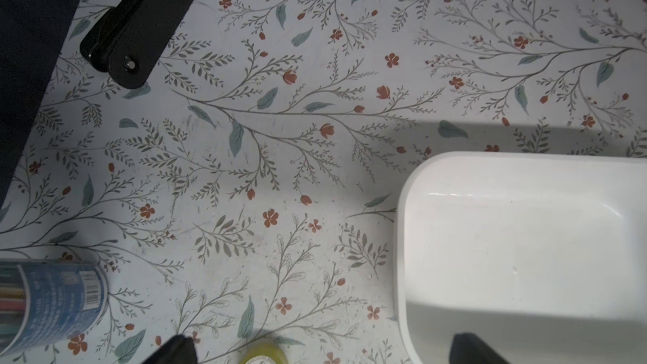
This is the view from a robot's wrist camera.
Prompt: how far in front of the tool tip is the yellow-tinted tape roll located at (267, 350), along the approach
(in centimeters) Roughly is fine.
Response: 9

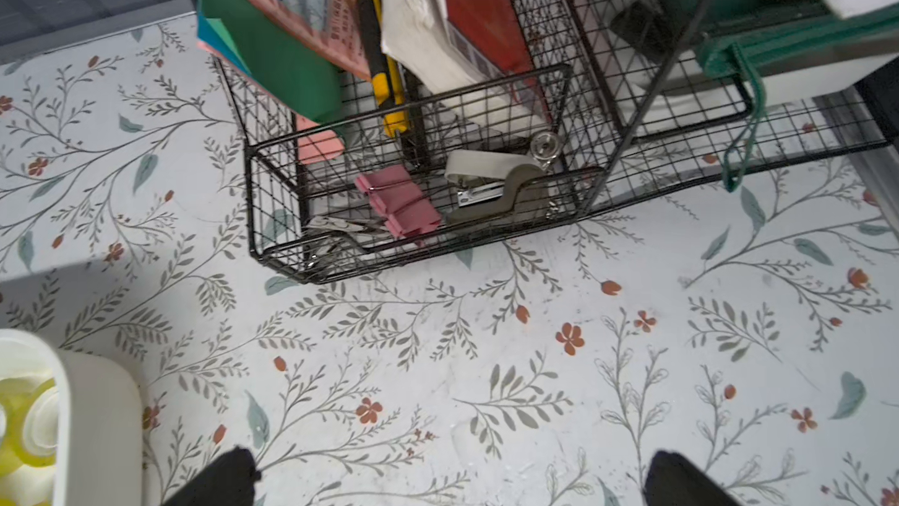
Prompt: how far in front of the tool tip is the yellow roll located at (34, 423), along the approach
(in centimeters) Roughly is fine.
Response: 11

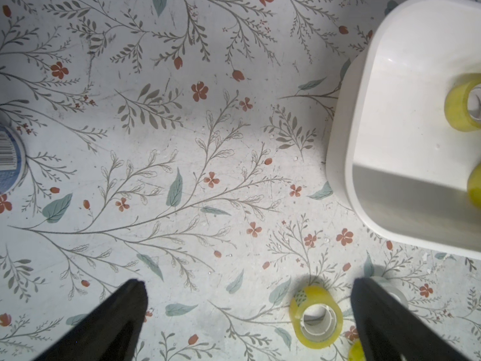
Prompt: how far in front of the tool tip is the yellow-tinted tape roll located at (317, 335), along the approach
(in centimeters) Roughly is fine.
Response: 6

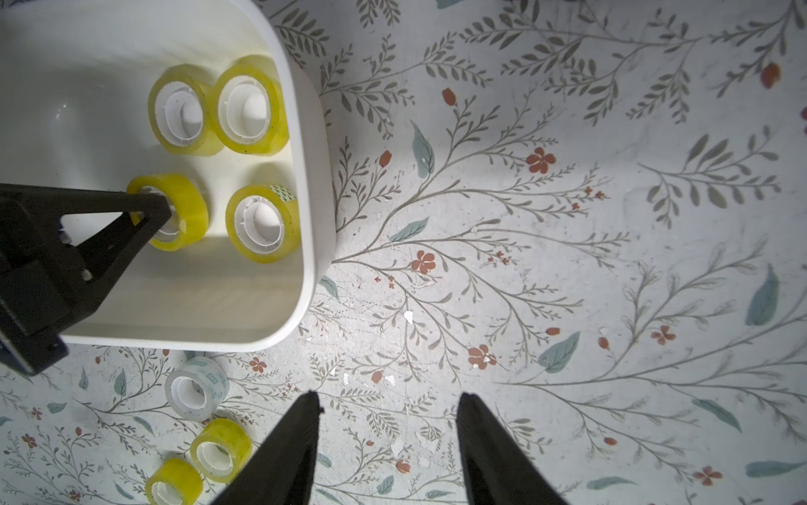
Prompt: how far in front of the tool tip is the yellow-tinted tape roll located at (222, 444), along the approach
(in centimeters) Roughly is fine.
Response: 8

